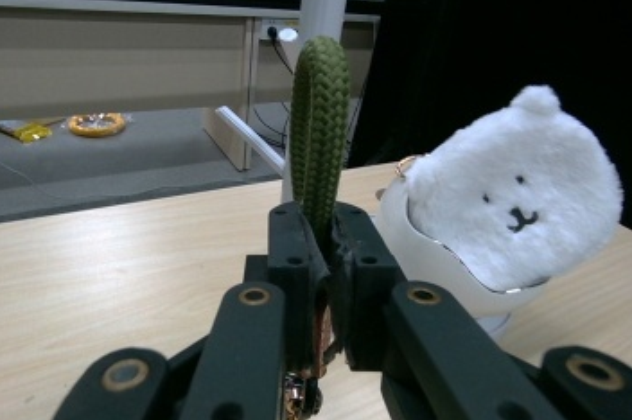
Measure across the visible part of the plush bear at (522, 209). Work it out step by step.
Physical size ≈ 12.1 cm
Edge pixels: (470, 127), (562, 272)
Apparent size = √((562 − 470)² + (272 − 127)²) = 172 px
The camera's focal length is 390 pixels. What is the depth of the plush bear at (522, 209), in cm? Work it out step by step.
Depth = focal length × physical size / apparent size = 390 × 12.1 / 172 = 27.4 cm
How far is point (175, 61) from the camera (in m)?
1.444
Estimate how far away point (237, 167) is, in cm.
185.0
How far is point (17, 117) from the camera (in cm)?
129.0
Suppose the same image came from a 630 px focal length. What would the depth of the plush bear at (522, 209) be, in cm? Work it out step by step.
Depth = focal length × physical size / apparent size = 630 × 12.1 / 172 = 44.3 cm
